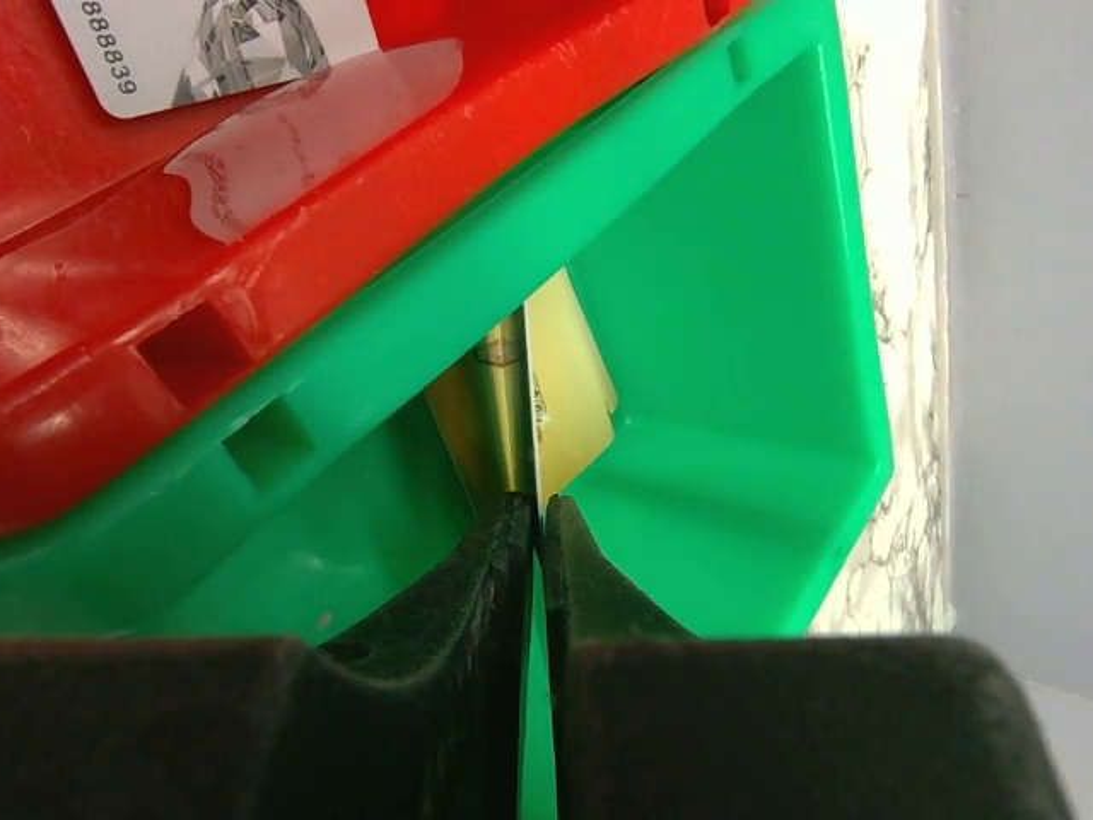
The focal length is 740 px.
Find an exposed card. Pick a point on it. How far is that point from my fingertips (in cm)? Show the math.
Where the fingertips would meet: pixel (538, 508), depth ≈ 14.9 cm
Exposed card: pixel (169, 52), depth ≈ 11.8 cm
Forward = object depth - fingertip depth = 11.8 - 14.9 = -3.1 cm
Right of the fingertips ≈ -5.8 cm
Down from the fingertips ≈ -7.7 cm
Straight-line distance = √(forward² + right² + down²) = √((-3.1)² + (-5.8)² + (-7.7)²) = 10.1 cm
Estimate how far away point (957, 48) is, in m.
0.40
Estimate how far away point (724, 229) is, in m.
0.16
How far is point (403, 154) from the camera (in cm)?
7.4
